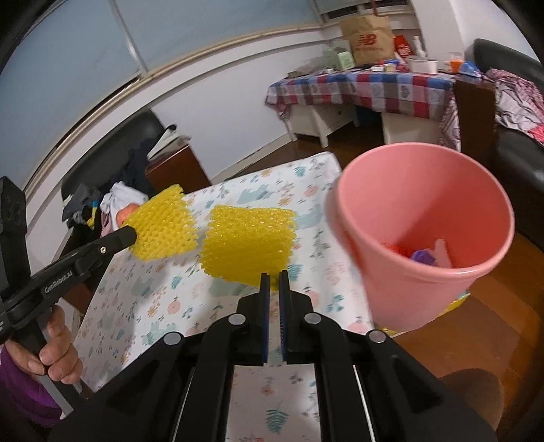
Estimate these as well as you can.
Work out how far the spot at pixel (x=307, y=308) is from the camera's viewpoint. (in mm) Tell me briefly. -> 89 millimeters from the camera.
Identify whichever of the spot at pixel (x=388, y=324) and the spot at pixel (x=368, y=133) lies farther from the camera. Answer in a sentence. -> My answer is the spot at pixel (x=368, y=133).
Camera-to-spot at pixel (x=238, y=265) range (mm)? Tell me briefly. -> 141 millimeters.
how far away is the spot at pixel (x=242, y=100) from the camera in this shot
(in mm) Tell me briefly. -> Maybe 1338 millimeters.
Is the spot at pixel (x=415, y=306) at a shallower depth than the spot at pixel (x=303, y=50)? Return a boolean. -> true
